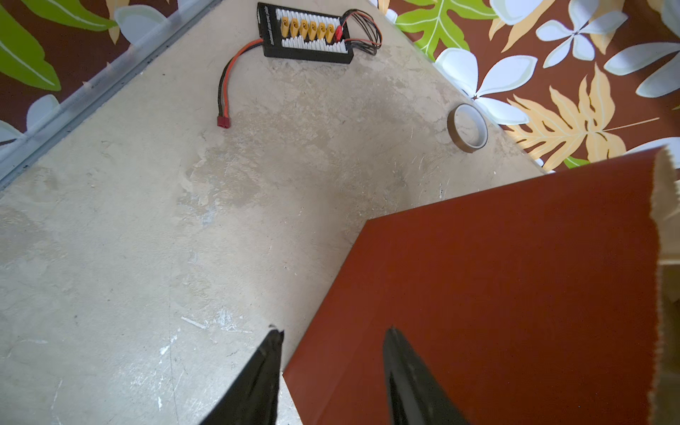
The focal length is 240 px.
- How big is the sideways gap from the hand to the connector board near x=301, y=34, and which way? Answer in a sentence.
- The left-right offset of the connector board near x=301, y=34 with respect to the end effector is 53 millimetres left.
- Estimate the distance from the camera to the connector board near x=301, y=34. Answer in a sentence.
- Measured from the camera, the connector board near x=301, y=34 is 350 millimetres away.
- In the wrist-mounted camera's picture, how far above or below the tool's aim does the connector board near x=301, y=34 appear? Answer in a sentence.
- The end-effector-frame vertical offset from the gripper line to the connector board near x=301, y=34 comes out to 144 millimetres up.
